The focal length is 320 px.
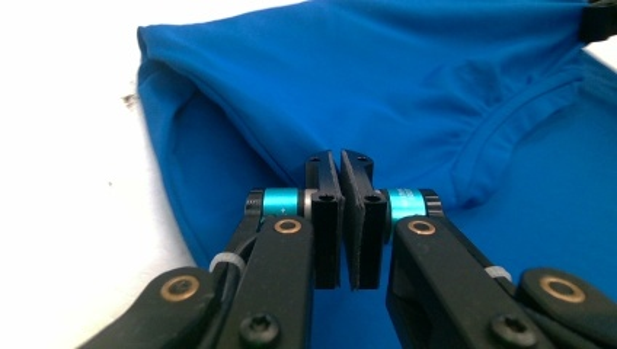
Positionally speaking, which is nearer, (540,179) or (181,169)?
(181,169)

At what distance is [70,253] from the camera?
107 mm

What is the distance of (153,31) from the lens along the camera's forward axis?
0.471 feet

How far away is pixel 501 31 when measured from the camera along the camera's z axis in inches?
7.98

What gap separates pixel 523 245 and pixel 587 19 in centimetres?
17.9

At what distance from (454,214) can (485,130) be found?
0.200 ft

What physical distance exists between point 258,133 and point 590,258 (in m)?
0.173

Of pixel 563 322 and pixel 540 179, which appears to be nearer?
pixel 563 322

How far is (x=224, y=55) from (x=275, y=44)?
0.097 feet

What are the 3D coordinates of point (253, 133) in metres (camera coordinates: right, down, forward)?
(-0.022, -0.016, 0.125)

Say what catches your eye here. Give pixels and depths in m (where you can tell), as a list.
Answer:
- collar band [508,124]
- blue fabric [377,80]: 0.176 m

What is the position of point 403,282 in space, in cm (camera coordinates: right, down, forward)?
(2.2, 2.5, 7.3)

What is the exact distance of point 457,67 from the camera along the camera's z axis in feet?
0.621

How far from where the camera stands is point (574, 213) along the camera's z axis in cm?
16.8

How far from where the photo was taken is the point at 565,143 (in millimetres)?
190

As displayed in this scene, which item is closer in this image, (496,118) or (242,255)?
(242,255)

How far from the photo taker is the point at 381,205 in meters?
0.080

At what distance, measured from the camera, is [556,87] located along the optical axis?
0.202 m
